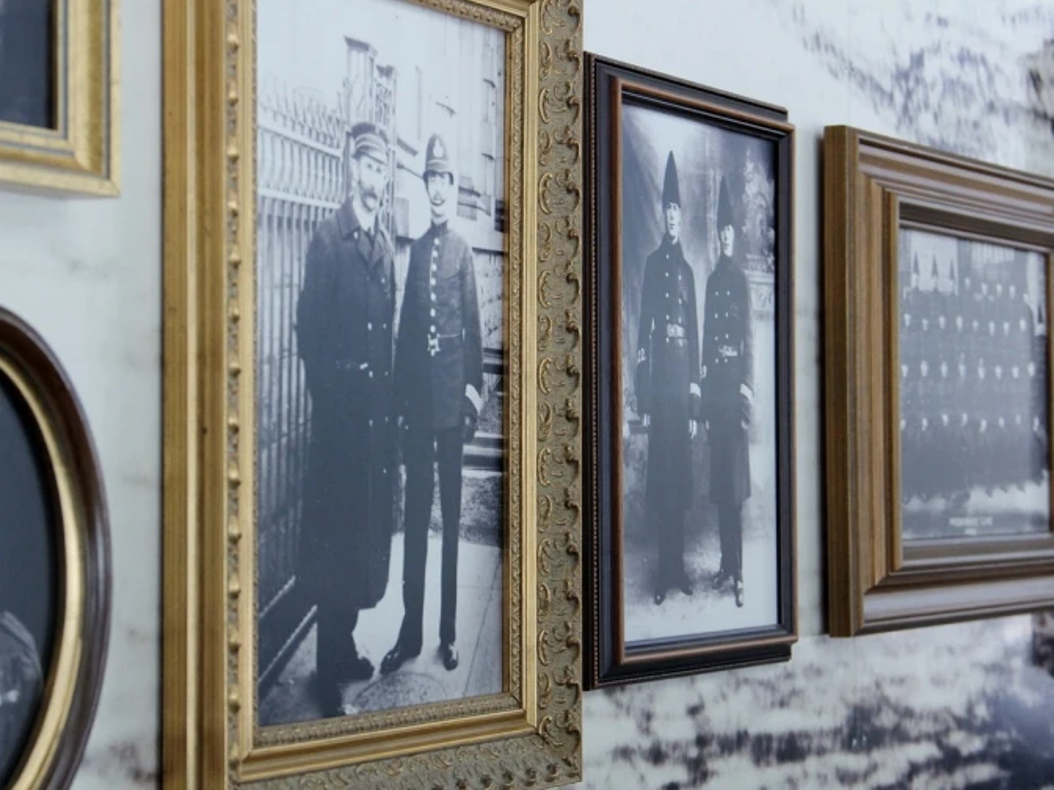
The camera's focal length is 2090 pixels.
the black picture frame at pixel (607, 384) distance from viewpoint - 1.374 metres
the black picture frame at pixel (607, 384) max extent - 0.390 metres
